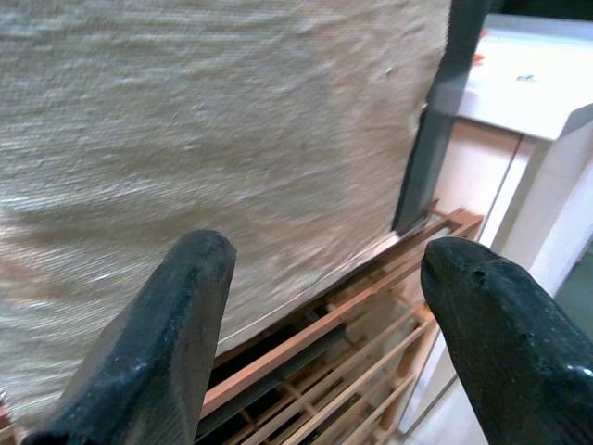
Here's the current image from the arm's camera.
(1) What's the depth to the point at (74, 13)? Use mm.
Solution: 135 mm.
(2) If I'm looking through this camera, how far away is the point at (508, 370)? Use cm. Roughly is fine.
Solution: 7 cm.
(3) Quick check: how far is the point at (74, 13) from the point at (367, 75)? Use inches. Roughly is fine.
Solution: 7 in.
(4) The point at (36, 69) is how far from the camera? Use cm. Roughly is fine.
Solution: 14 cm.
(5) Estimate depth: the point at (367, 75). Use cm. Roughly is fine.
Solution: 26 cm.
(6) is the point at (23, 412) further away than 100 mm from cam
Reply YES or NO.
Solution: YES.
